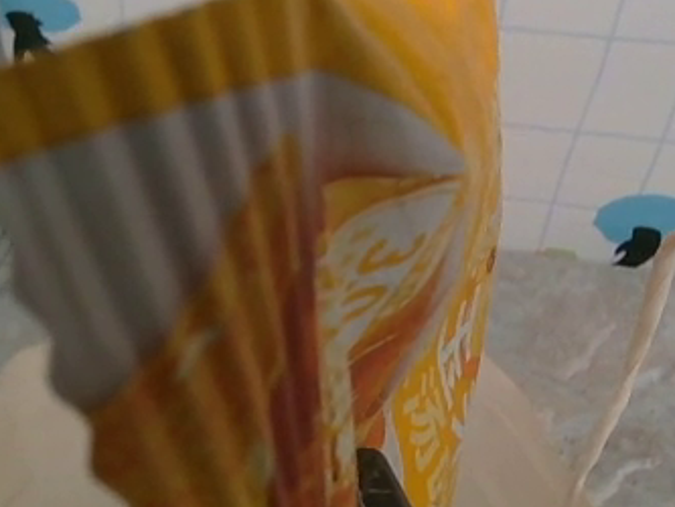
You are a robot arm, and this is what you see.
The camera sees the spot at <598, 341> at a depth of 60.1 centimetres.
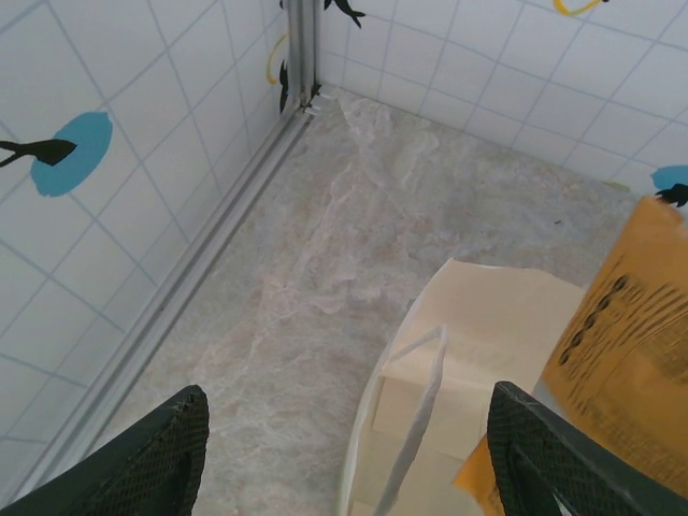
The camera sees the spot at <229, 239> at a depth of 52.6 centimetres.
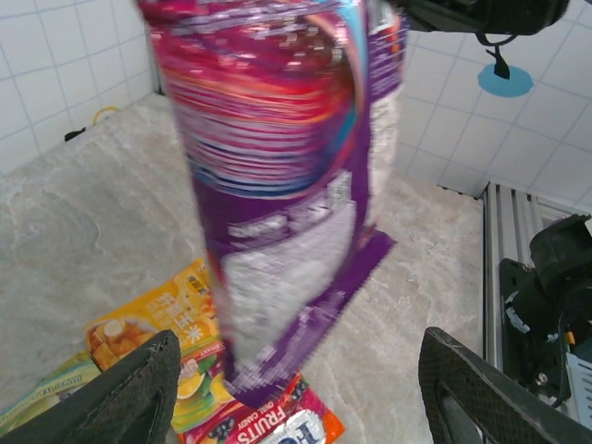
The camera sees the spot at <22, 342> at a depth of 36.9 centimetres.
